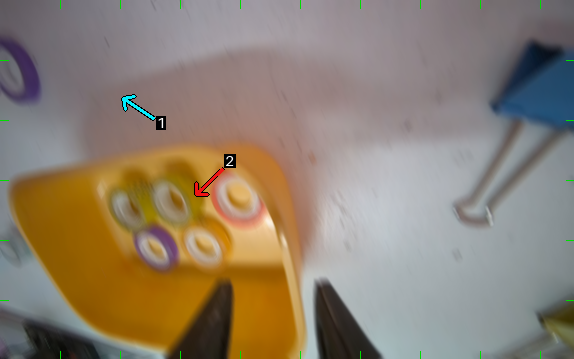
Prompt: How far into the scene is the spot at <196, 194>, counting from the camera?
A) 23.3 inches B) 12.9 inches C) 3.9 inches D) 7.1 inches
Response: D

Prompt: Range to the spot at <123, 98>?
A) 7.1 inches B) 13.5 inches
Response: A

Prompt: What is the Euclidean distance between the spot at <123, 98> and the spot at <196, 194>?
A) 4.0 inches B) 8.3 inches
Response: A

